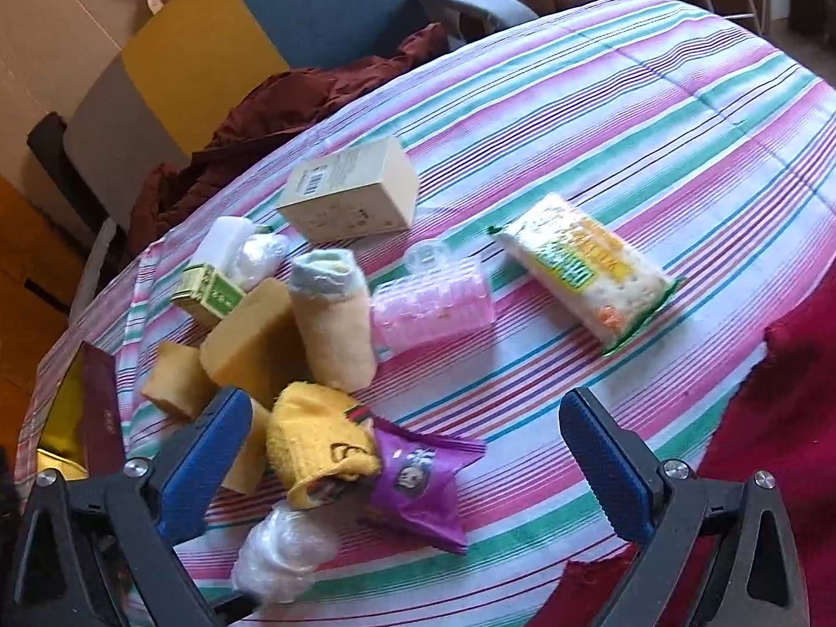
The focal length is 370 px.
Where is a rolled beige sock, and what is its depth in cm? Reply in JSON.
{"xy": [332, 322], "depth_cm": 18.5}
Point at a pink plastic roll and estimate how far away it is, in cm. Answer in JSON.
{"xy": [434, 304], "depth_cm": 18.8}
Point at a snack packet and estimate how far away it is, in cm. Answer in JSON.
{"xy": [584, 265], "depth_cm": 17.4}
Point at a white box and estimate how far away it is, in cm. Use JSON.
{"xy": [353, 199], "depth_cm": 25.2}
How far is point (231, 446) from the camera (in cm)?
9.3
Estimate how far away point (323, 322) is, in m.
0.185
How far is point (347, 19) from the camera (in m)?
0.738
